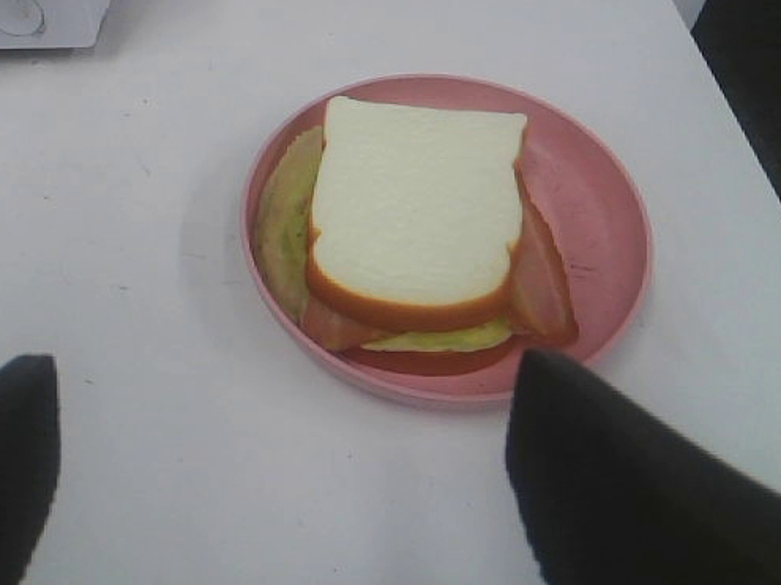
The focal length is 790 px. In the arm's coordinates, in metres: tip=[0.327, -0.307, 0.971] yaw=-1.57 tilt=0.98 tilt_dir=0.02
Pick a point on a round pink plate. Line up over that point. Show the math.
Round pink plate: pixel (605, 218)
Where the gripper would land: below the image
Error right in the image ≈ 0.172 m
Error up in the image ≈ 0.195 m
Image right, in the arm's axes = (cos(yaw), sin(yaw)) = (cos(-1.57), sin(-1.57)) = (0.001, -1.000)
Image up, in the arm's axes = (-sin(yaw), cos(yaw)) = (1.000, 0.001)
Move = error right × image right + error up × image up = 0.172 × (0.001, -1.000) + 0.195 × (1.000, 0.001) = (0.195, -0.172) m
Target = tip + move = (0.327, -0.307) + (0.195, -0.172) = (0.522, -0.479) m
Length of the move = √(0.195² + (-0.172)²) = 0.260 m
Lined up before moving (within 0.02 m)? 0.260 ≥ 0.02, so no
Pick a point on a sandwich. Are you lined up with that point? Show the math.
Sandwich: pixel (411, 212)
Where the gripper would land: below the image
Error right in the image ≈ 0.061 m
Error up in the image ≈ 0.172 m
Image right, in the arm's axes = (cos(yaw), sin(yaw)) = (cos(-1.57), sin(-1.57)) = (0.001, -1.000)
Image up, in the arm's axes = (-sin(yaw), cos(yaw)) = (1.000, 0.001)
Move = error right × image right + error up × image up = 0.061 × (0.001, -1.000) + 0.172 × (1.000, 0.001) = (0.172, -0.061) m
Target = tip + move = (0.327, -0.307) + (0.172, -0.061) = (0.499, -0.368) m
Length of the move = √(0.172² + (-0.061)²) = 0.182 m
Lined up (within 0.02 m)? 0.182 ≥ 0.02, so no
